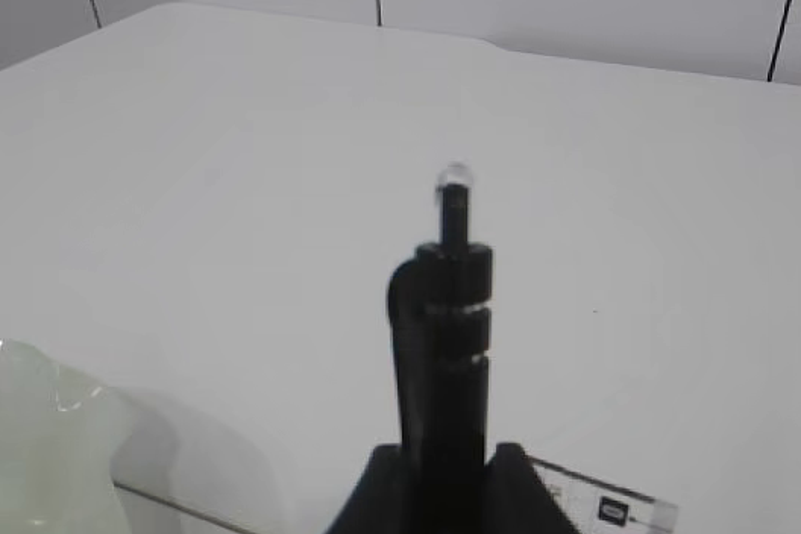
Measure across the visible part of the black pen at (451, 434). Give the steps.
Real size ≈ 1.3 cm
Endpoints: (401, 434), (486, 434)
Apparent size = 486 - 401 = 85 px
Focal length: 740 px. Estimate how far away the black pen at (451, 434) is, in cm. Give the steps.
Depth = focal length * real size / apparent size = 740 * 1.3 / 85 = 11.3 cm
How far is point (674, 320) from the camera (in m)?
0.408
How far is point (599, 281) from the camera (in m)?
0.439
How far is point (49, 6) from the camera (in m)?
0.984
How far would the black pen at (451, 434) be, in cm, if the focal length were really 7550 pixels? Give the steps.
Depth = focal length * real size / apparent size = 7550 * 1.3 / 85 = 115.5 cm
